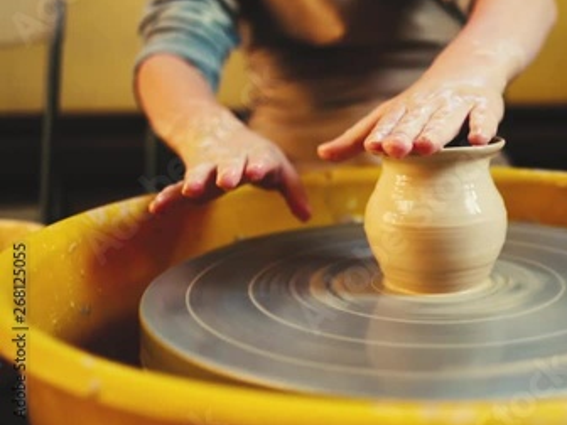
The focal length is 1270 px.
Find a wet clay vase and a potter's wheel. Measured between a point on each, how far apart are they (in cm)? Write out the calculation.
Wet clay vase: at (437, 220), depth: about 65.7 cm
Potter's wheel: at (439, 339), depth: about 61.9 cm
Gap in the image plane: about 5.8 cm
Depth gap = 65.7 - 61.9 = 3.8 cm
Total distance = sqrt(gap in the image plane^2 + depth gap^2) = sqrt(5.8^2 + 3.8^2) = 6.9 cm
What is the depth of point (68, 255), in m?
0.714
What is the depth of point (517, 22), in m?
0.848
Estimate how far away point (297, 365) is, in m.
0.586
